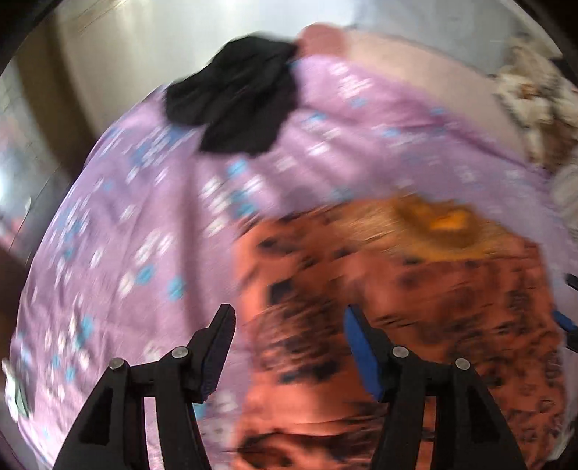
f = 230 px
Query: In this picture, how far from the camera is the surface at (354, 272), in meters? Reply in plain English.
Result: From the lens, the surface at (354, 272) is about 0.187 m away.
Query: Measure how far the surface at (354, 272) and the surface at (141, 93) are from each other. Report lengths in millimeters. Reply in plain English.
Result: The surface at (141, 93) lies at a distance from the surface at (354, 272) of about 936 mm.
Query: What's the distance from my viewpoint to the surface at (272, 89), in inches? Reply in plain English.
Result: The surface at (272, 89) sits 13.6 in from the camera.
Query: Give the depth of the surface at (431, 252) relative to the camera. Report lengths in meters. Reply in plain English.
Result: The z-distance from the camera to the surface at (431, 252) is 0.213 m.
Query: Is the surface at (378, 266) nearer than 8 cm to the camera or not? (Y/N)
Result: N.
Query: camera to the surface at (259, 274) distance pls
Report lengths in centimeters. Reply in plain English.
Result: The camera is separated from the surface at (259, 274) by 17.3 cm.
